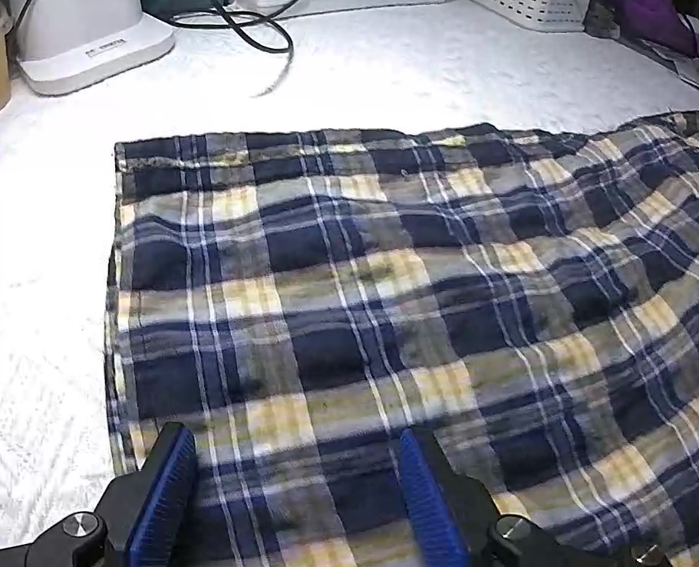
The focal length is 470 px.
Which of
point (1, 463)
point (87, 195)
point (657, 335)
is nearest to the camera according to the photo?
point (1, 463)

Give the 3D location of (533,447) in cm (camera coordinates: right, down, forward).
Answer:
(5.4, 4.6, 12.2)

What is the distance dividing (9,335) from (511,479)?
0.17 m

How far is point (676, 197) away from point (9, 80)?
0.38 m

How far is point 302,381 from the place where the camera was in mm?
130

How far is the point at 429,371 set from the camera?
0.441 ft

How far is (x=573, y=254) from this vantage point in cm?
16.9

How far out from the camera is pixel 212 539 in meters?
0.10

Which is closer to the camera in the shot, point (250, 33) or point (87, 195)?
point (87, 195)

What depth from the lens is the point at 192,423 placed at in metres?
0.12

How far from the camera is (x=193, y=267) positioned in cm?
14.7

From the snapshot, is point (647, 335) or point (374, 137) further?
point (374, 137)

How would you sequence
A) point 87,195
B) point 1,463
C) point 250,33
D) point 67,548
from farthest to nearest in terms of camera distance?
1. point 250,33
2. point 87,195
3. point 1,463
4. point 67,548

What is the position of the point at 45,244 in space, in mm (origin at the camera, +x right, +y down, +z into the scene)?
(-119, -17, 157)

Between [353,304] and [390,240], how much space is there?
2.9 cm

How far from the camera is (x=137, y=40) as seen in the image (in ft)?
0.83

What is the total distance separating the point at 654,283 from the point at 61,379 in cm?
22.3

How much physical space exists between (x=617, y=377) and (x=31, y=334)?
0.651ft

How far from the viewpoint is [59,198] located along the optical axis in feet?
0.57

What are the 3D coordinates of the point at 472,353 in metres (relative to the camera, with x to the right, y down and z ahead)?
(0.038, 0.021, 0.139)

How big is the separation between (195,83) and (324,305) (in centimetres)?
17.4

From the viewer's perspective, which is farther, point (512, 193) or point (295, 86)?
point (295, 86)

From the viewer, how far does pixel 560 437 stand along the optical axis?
0.12m
